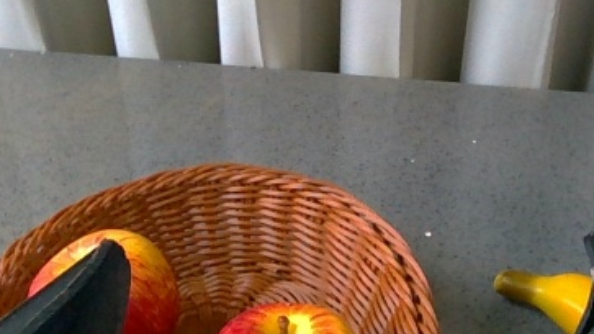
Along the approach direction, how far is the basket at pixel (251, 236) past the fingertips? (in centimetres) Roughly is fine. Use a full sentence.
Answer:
Along where the gripper points, the separation between its tips and the basket is 25 centimetres.
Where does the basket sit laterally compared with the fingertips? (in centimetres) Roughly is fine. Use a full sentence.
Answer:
Laterally, the basket lies away from the gripper tips by 6 centimetres left.
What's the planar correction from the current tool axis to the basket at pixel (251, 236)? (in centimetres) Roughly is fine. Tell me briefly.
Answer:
Shift 6 centimetres left and 20 centimetres down.
